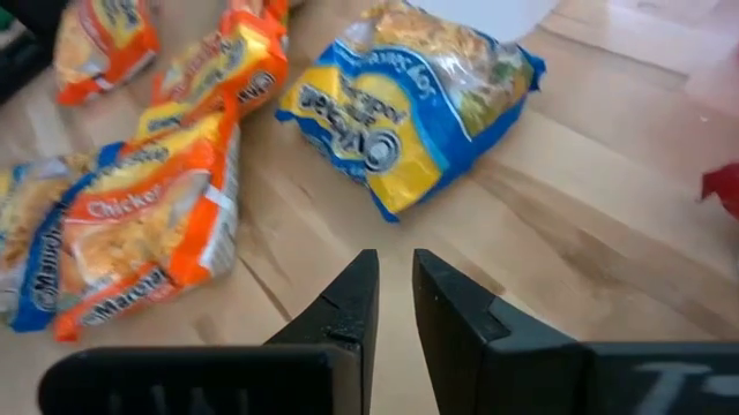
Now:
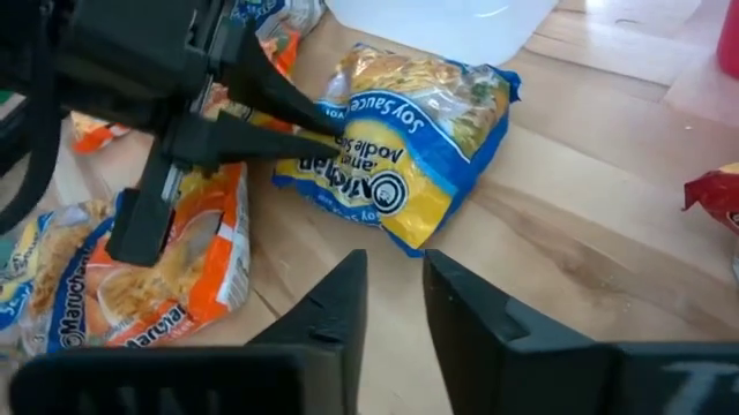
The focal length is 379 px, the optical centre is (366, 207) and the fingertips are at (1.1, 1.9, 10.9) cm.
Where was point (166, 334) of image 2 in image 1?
[146, 297]
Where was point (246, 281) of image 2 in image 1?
[231, 247]
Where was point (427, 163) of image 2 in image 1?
[427, 131]
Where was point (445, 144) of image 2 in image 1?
[449, 116]
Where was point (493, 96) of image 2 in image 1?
[513, 78]
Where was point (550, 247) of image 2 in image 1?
[551, 233]
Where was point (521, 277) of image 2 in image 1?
[516, 261]
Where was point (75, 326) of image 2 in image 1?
[50, 283]
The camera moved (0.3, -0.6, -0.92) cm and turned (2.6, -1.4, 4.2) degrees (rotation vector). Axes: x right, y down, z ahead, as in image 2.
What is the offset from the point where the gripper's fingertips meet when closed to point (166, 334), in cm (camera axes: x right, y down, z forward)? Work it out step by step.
Same point in image 1: (146, 297)
Lens distortion: small
Without the rotation = (146, 297) rotated by (-2.6, 1.4, -4.2) degrees = (163, 330)
Shift in y = 330 - 334 = -4 px, too small to triangulate
Estimated depth: about 22.4 cm
Right of the camera = (x - centre x) * depth / focal length = (166 - 366) * 22.4 / 379 = -11.8 cm
Down from the camera = (y - centre y) * depth / focal length = (334 - 207) * 22.4 / 379 = 7.5 cm
From the fingertips = (right, down, depth) - fingertips = (-11.8, 7.5, 22.4) - (1.1, 1.9, 10.9) = (-12.9, 5.6, 11.5) cm
Between the fingers? no
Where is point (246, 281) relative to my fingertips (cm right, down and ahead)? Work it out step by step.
Same point in image 1: (231, 247)
Lens distortion: small
Without the rotation = (231, 247) rotated by (-2.6, 1.4, -4.2) degrees = (244, 274)
Shift in y = 274 - 281 = -7 px, too small to triangulate
Estimated depth: about 23.1 cm
Right of the camera = (x - centre x) * depth / focal length = (246 - 366) * 23.1 / 379 = -7.3 cm
Down from the camera = (y - centre y) * depth / focal length = (281 - 207) * 23.1 / 379 = 4.5 cm
From the fingertips = (right, down, depth) - fingertips = (-7.3, 4.5, 23.1) - (1.1, 1.9, 10.9) = (-8.4, 2.6, 12.2) cm
Between the fingers? no
